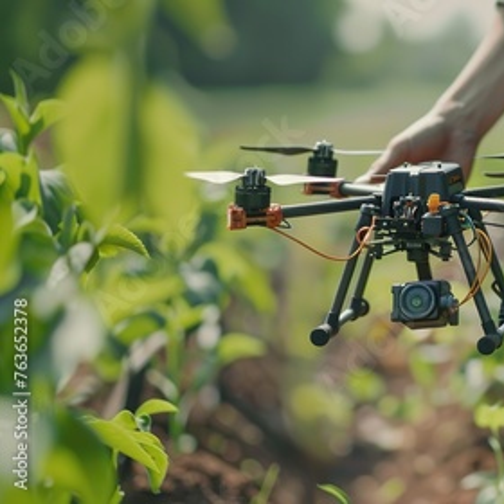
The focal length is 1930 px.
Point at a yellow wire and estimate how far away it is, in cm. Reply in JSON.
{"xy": [479, 267], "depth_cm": 204.4}
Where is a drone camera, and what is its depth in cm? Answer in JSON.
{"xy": [425, 305], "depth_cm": 204.5}
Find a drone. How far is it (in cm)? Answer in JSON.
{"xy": [423, 227], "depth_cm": 202.9}
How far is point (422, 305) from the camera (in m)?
2.049
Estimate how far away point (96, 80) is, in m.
1.173
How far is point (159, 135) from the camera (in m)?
1.171
